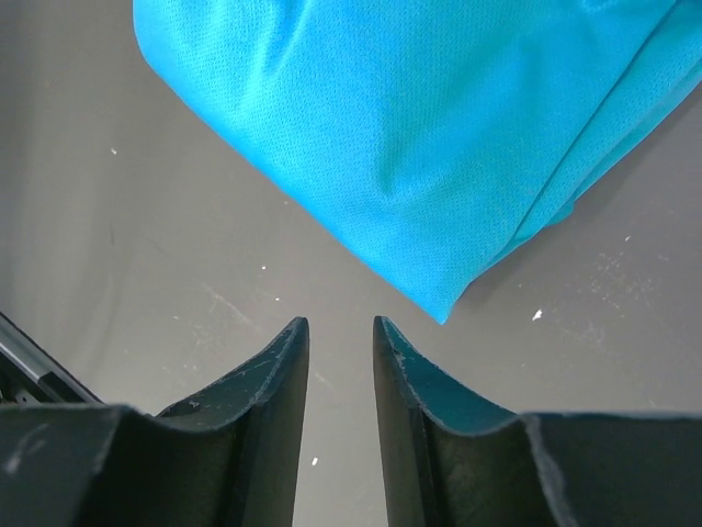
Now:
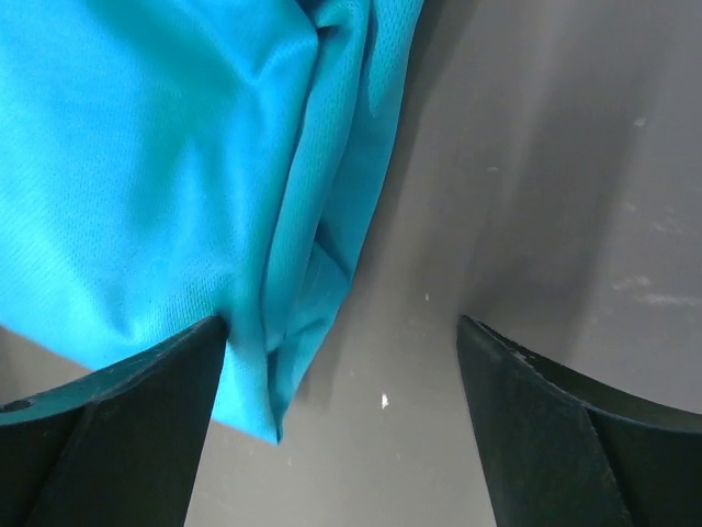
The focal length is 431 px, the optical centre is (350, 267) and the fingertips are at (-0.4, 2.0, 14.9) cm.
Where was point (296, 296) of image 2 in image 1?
[558, 204]
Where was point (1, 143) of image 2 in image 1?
out of view
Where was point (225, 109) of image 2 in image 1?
[556, 25]
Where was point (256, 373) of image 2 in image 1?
[482, 255]
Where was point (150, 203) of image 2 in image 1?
[464, 83]
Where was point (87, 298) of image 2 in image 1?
[372, 146]
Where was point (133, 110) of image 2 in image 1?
out of view
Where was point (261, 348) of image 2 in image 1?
[509, 236]
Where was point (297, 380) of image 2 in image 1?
[472, 281]
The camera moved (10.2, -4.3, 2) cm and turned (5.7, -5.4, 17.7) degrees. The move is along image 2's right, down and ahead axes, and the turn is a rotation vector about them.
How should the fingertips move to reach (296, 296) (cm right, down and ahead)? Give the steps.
In image 1: (558, 204)
Lens distortion: small
Corrected for the turn = (558, 204) rotated by (-5.7, 5.4, -17.7) degrees = (582, 176)
Parallax in x = 582 - 296 = 286 px
Pixels from centre = 582 - 350 = 232 px
Depth = (focal length * move right - pixels from centre * move ahead) / parallax = (431 * 10.2 - 232 * 2) / 286 = (4396.2 - 464) / 286 = 3932.2 / 286 = 13.7 cm
Right of the camera = (x - centre x) * depth / focal length = (296 - 350) * 13.7 / 431 = -1.7 cm
Down from the camera = (y - centre y) * depth / focal length = (296 - 267) * 13.7 / 431 = 0.9 cm
From the fingertips = (right, down, depth) - fingertips = (-1.7, 0.9, 13.7) - (-0.4, 2.0, 14.9) = (-1.3, -1.1, -1.2) cm
Between the fingers? maybe
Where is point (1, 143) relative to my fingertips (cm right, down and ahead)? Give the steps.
In image 1: out of view, so can't triangulate
Depth by eye ≈ 12.9 cm
Right of the camera ≈ -10.6 cm
Down from the camera ≈ -3.8 cm
From the fingertips = (right, down, depth) - fingertips = (-10.6, -3.8, 12.9) - (-0.4, 2.0, 14.9) = (-10.2, -5.8, -2.0) cm
Between the fingers? no
